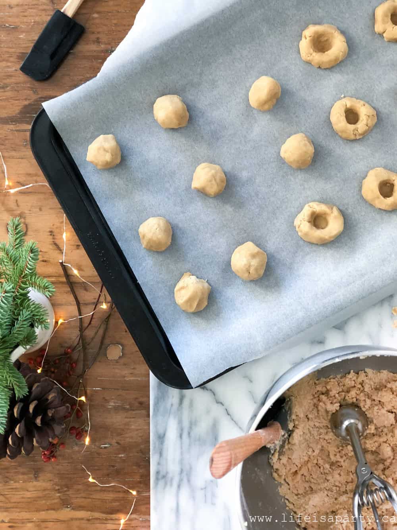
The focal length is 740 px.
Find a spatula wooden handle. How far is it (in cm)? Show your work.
Pixel: (241, 449)
Edges: (209, 467), (280, 426)
Apparent size = √((280 − 209)² + (467 − 426)²) = 82 px
Actual size ≈ 6.6 cm
Distance = focal length × actual size / apparent size = 740 × 6.6 / 82 = 59.6 cm
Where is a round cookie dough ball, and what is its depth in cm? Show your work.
Pixel: (319, 223)
Edges: (293, 225), (343, 220)
Apparent size = √((343 − 293)² + (225 − 220)²) = 50 px
Actual size ≈ 4.8 cm
Distance = focal length × actual size / apparent size = 740 × 4.8 / 50 = 71.0 cm
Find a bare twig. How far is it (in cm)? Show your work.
Pixel: (79, 313)
Edges: (61, 261), (85, 372)
Apparent size = √((85 − 61)² + (372 − 261)²) = 114 px
Actual size ≈ 11.9 cm
Distance = focal length × actual size / apparent size = 740 × 11.9 / 114 = 77.2 cm
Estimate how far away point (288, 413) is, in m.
0.67
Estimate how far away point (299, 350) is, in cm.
74.5
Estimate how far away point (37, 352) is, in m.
0.78
